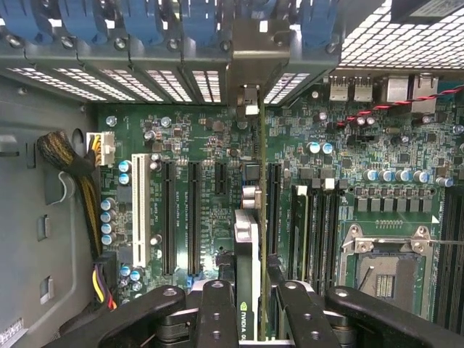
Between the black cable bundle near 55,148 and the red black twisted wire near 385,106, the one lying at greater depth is the red black twisted wire.
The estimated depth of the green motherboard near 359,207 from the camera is 222 mm.
